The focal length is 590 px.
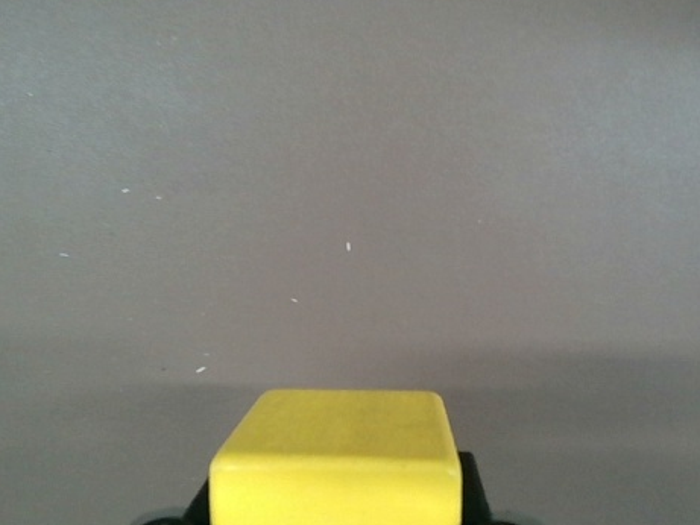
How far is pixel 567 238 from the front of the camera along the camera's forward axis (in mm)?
243

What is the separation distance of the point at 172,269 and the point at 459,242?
0.117 meters

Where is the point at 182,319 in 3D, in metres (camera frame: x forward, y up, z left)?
(0.243, -0.023, 0.067)

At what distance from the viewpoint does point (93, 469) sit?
24.6 cm

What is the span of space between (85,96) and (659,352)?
26.1 cm

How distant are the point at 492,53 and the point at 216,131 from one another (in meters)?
0.117

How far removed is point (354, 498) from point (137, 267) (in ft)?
0.520

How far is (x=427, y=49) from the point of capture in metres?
0.238

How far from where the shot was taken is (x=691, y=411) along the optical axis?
0.814ft

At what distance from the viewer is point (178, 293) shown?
0.242m

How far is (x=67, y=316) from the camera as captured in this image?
242 millimetres

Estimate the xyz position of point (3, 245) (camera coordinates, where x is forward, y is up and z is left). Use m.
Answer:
(0.241, 0.007, 0.136)

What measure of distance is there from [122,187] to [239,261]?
54 mm

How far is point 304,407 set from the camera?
15.1 cm

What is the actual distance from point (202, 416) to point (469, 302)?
0.120 metres

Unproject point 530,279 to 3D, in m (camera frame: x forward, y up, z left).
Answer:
(0.244, -0.007, -0.076)

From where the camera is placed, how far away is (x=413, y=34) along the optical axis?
0.780 feet

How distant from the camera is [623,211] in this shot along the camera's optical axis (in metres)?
0.243
